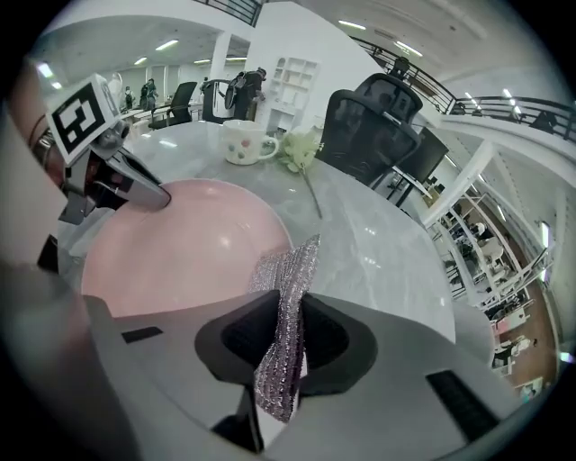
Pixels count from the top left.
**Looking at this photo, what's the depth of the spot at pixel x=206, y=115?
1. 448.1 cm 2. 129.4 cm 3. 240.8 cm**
3.

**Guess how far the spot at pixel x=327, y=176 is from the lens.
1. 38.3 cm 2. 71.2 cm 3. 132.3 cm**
1.

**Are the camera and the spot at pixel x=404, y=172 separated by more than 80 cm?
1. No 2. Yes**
2.

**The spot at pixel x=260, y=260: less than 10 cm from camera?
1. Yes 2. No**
2.

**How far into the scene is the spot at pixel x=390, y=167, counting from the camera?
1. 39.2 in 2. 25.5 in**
2.

